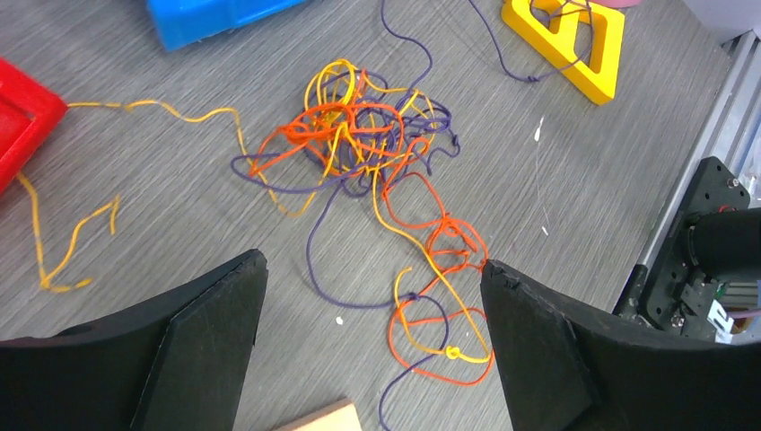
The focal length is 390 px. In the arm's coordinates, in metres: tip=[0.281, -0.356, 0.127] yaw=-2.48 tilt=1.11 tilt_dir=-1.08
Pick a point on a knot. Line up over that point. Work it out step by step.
Knot: at (452, 352)
Going straight down, the gripper lands at: (319, 278)
Gap right in the picture: about 0.097 m
Gap up in the picture: about -0.051 m
Picture right, in the arm's axes = (cos(yaw), sin(yaw)) = (cos(-2.48), sin(-2.48)) = (-0.789, -0.614)
Picture up, in the arm's axes = (-sin(yaw), cos(yaw)) = (0.614, -0.789)
Move = gap right * picture right + gap up * picture up = 0.097 * (-0.789, -0.614) + (-0.051) * (0.614, -0.789) = (-0.108, -0.019) m
Goal = tip + move = (0.281, -0.356) + (-0.108, -0.019) = (0.173, -0.375) m
Length of the move = sqrt((-0.108)^2 + (-0.019)^2) = 0.110 m
Lined up to begin with (within 0.02 m)? 0.110 >= 0.02, so no
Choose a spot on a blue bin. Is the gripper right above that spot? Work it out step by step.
Blue bin: at (188, 20)
Going straight down, the gripper lands at: (319, 278)
Gap right in the picture: about -0.085 m
Gap up in the picture: about 0.132 m
Picture right, in the arm's axes = (cos(yaw), sin(yaw)) = (cos(-2.48), sin(-2.48)) = (-0.789, -0.614)
Picture up, in the arm's axes = (-sin(yaw), cos(yaw)) = (0.614, -0.789)
Move = gap right * picture right + gap up * picture up = -0.085 * (-0.789, -0.614) + 0.132 * (0.614, -0.789) = (0.148, -0.052) m
Goal = tip + move = (0.281, -0.356) + (0.148, -0.052) = (0.429, -0.408) m
Length of the move = sqrt(0.148^2 + (-0.052)^2) = 0.157 m
Lined up (within 0.02 m)? 0.157 >= 0.02, so no
